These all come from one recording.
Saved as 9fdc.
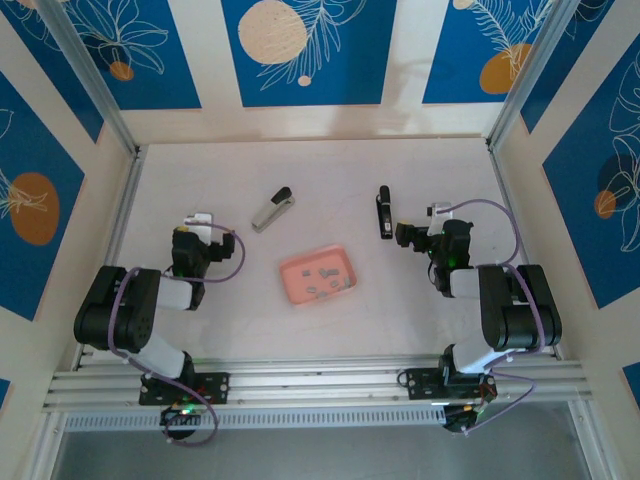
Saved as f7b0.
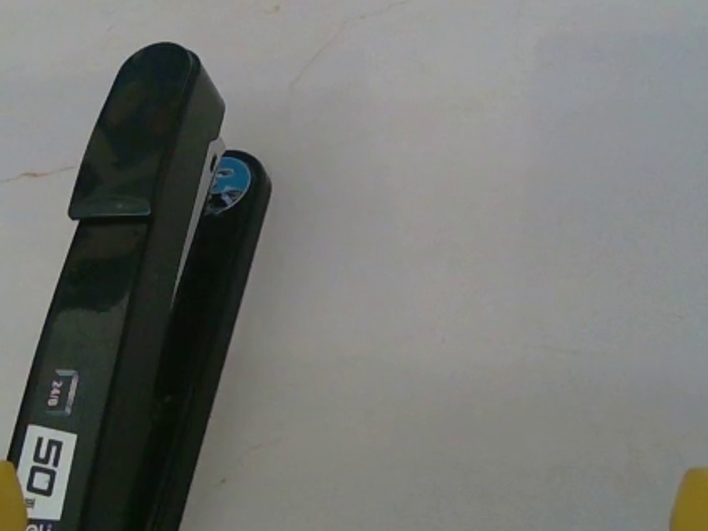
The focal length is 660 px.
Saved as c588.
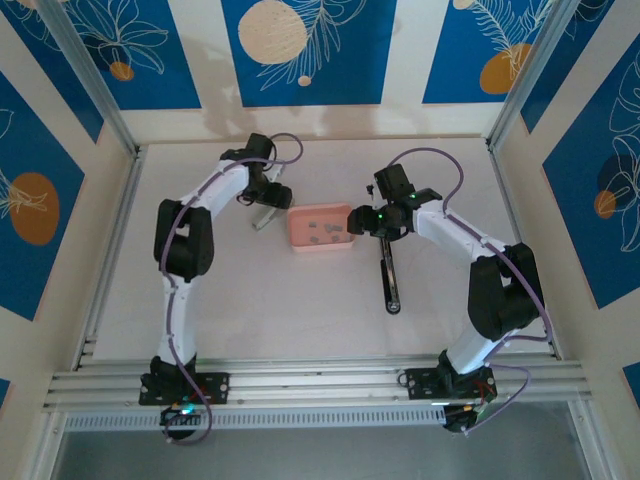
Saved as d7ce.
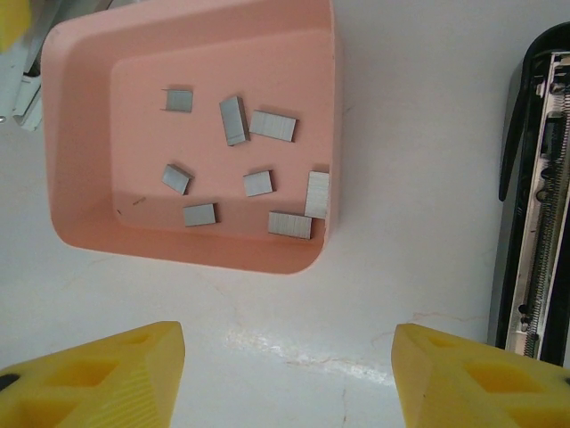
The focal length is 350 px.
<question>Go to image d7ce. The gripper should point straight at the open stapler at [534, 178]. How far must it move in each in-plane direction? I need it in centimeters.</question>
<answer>Right 9.3cm, up 2.6cm.</answer>
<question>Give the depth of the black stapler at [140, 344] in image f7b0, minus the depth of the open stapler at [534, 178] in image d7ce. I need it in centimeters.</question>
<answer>3.0cm.</answer>
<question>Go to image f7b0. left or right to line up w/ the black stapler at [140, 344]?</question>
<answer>Left.</answer>
